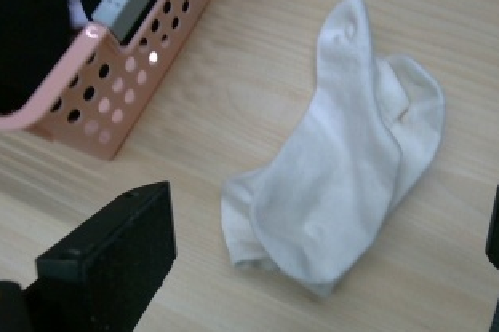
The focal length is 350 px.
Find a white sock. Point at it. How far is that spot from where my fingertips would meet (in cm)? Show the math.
Where the fingertips would meet: at (326, 193), depth: about 11.2 cm
White sock: at (343, 154), depth: about 23.2 cm
Ahead = object depth - fingertip depth = 23.2 - 11.2 = 12.0 cm
Right of the fingertips: about 2.1 cm
Down from the fingertips: about -2.0 cm
Distance = sqrt(ahead^2 + right^2 + down^2) = sqrt(12.0^2 + 2.1^2 + (-2.0)^2) = 12.3 cm
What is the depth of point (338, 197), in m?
0.225
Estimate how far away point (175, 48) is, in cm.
24.8
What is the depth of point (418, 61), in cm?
24.8
